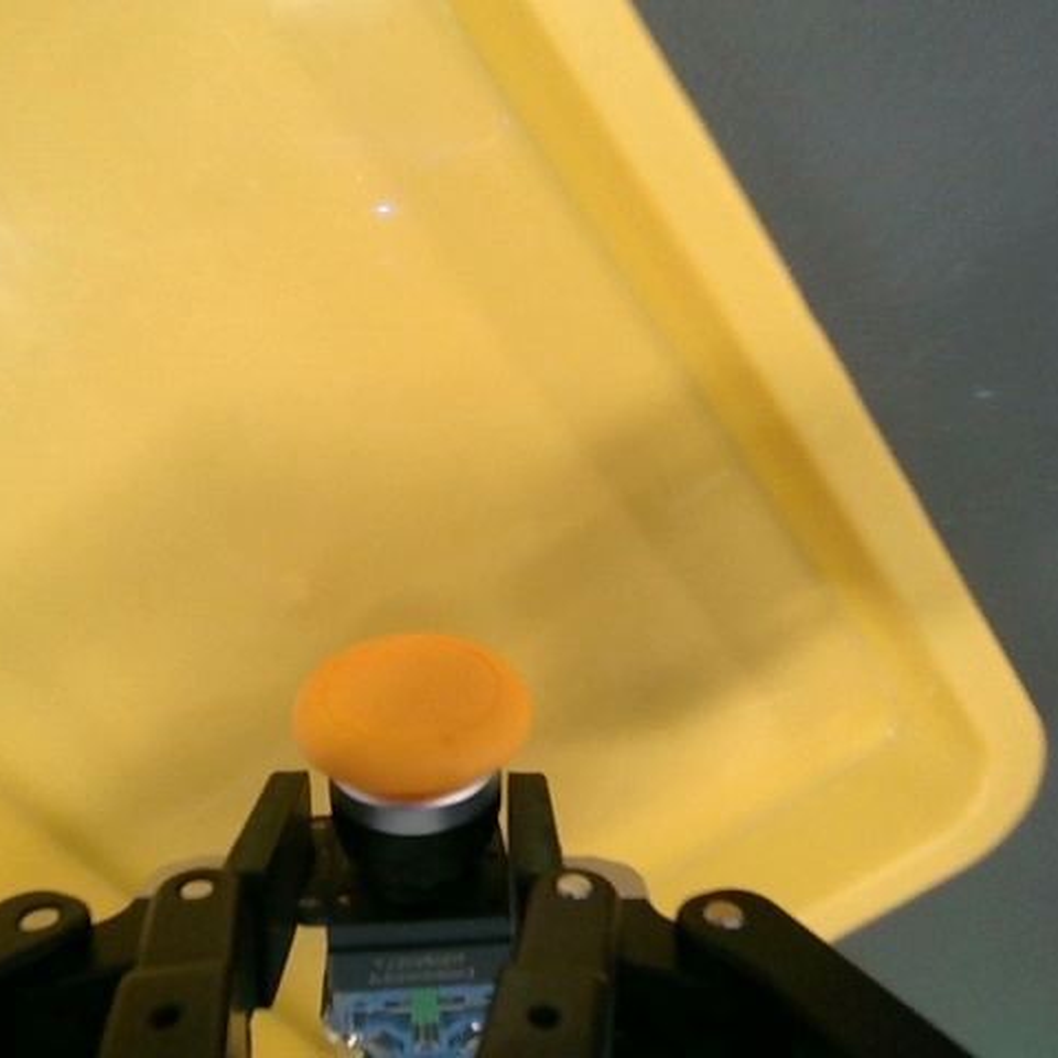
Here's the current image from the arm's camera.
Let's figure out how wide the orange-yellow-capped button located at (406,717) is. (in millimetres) Roughly 39 mm
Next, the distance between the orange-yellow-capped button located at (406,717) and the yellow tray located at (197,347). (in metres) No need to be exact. Roughly 0.10 m
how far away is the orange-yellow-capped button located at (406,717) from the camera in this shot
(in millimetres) Roughly 139 mm
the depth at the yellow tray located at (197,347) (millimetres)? Roughly 192 mm
